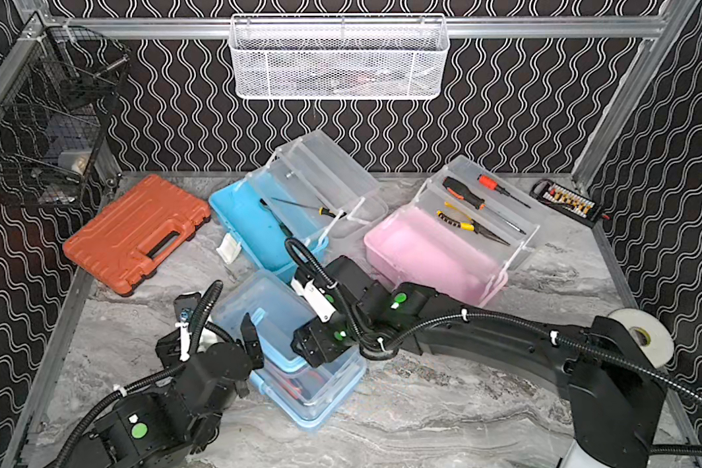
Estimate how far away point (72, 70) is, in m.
1.005
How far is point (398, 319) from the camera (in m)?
0.599
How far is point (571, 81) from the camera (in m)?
1.066
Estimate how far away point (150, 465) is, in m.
0.510
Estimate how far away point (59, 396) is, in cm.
88.7
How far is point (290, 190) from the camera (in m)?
1.090
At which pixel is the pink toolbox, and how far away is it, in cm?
(462, 234), 102.2 cm
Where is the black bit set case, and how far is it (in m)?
(574, 202), 1.148 m
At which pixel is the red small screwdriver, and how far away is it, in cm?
(490, 183), 104.6 cm
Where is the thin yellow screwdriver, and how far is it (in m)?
(322, 211), 1.046 m
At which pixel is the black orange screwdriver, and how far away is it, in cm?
(460, 191), 102.7 cm
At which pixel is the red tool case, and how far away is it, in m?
(119, 247), 1.027 m
